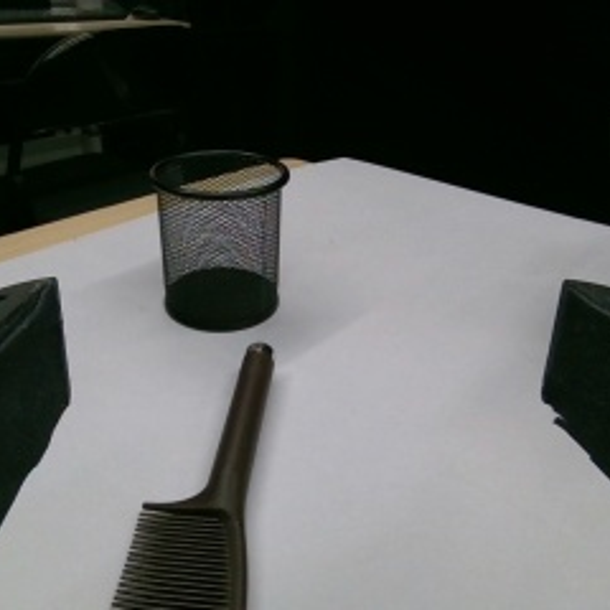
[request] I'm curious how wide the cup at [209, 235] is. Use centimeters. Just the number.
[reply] 7.5
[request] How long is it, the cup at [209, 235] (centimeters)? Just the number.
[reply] 12.5
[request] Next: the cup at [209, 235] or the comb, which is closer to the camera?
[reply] comb
